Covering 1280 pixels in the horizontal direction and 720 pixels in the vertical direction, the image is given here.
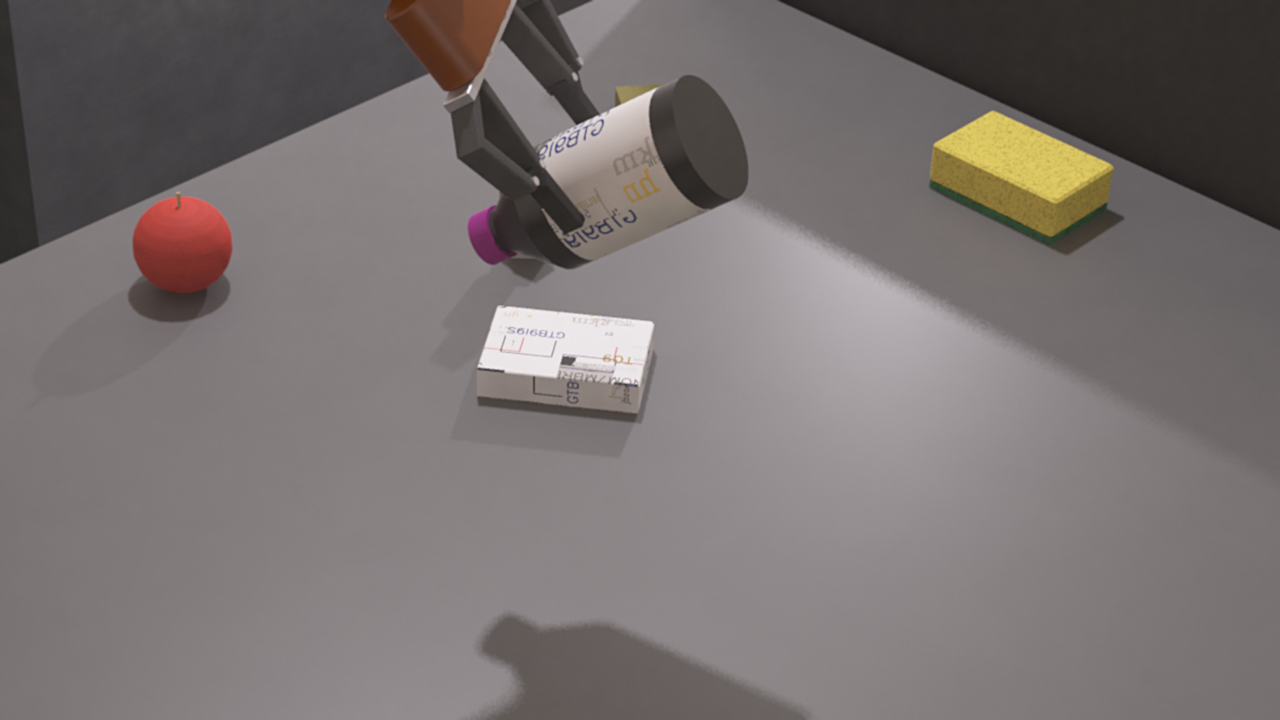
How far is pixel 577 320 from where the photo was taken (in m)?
1.614

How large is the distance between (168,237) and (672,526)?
15.51 inches

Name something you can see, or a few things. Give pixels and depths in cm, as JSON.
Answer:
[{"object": "bottle", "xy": [625, 178], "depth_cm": 129.4}]

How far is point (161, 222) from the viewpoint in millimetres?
1629

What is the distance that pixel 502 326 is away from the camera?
1.606 m

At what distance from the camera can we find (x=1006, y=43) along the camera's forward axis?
1.898m

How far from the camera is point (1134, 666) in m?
1.395

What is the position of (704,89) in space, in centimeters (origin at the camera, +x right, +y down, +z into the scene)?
(3.4, -14.1, 131.8)

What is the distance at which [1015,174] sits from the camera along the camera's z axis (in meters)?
1.749

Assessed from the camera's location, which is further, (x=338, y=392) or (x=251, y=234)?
(x=251, y=234)

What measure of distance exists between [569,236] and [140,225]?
428 mm

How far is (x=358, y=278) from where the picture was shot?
168.4 cm

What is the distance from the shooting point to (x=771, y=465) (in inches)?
60.33

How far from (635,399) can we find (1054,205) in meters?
0.353

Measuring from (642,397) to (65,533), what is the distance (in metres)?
0.364

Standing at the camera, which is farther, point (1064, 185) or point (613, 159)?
point (1064, 185)

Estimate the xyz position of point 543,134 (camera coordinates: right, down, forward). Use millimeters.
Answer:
(-70, -165, 1845)

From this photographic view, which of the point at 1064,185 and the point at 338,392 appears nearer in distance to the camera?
the point at 338,392
